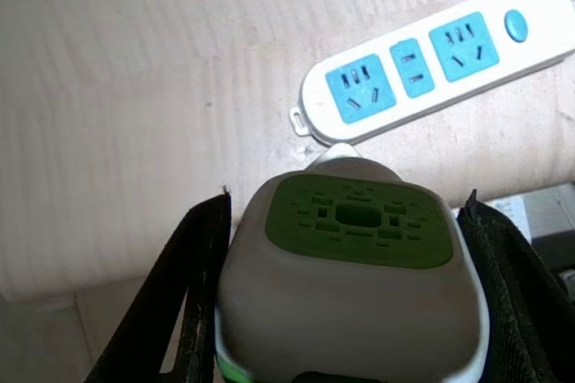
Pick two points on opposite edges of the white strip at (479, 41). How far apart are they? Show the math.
Real span ≈ 5.2 cm
Edge pixels: (464, 2), (497, 84)
Span in pixels = sqrt((497 - 464)^2 + (84 - 2)^2) = 88 px
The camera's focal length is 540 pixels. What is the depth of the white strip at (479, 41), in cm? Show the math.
Depth = focal length * real span / span in pixels = 540 * 5.2 / 88 = 31.9 cm
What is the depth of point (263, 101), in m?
0.350
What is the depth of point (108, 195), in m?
0.357
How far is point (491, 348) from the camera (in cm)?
8.8
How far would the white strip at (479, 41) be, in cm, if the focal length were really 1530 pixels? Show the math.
Depth = focal length * real span / span in pixels = 1530 * 5.2 / 88 = 90.4 cm
